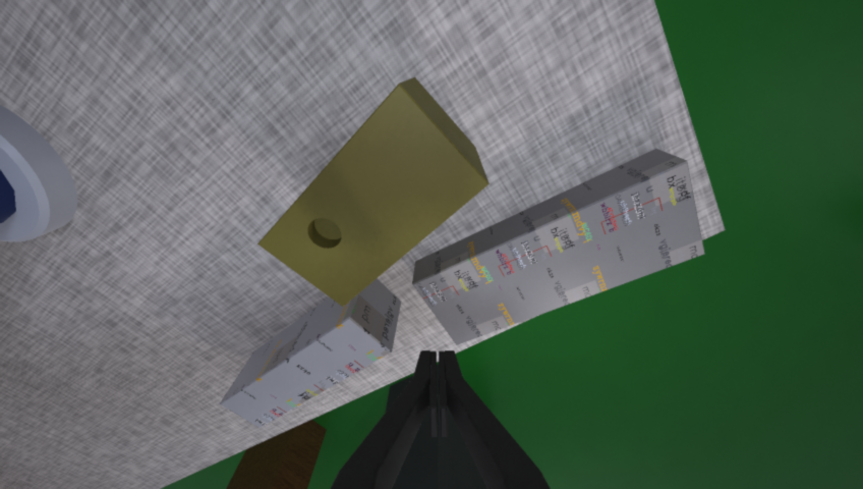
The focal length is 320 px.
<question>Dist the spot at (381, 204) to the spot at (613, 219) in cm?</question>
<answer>~12.7 cm</answer>
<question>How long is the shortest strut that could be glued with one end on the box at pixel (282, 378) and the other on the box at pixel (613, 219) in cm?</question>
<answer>~2.8 cm</answer>
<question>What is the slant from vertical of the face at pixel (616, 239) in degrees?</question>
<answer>~90 deg</answer>
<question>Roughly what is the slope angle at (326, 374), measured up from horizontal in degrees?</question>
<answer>~0 deg</answer>
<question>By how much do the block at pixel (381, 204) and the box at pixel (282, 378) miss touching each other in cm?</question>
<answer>~2.2 cm</answer>
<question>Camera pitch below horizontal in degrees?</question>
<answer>~61 deg</answer>
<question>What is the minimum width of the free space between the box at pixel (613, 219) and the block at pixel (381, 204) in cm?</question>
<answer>~3.1 cm</answer>
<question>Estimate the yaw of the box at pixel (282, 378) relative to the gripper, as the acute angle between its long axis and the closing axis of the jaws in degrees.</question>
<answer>~38 deg</answer>
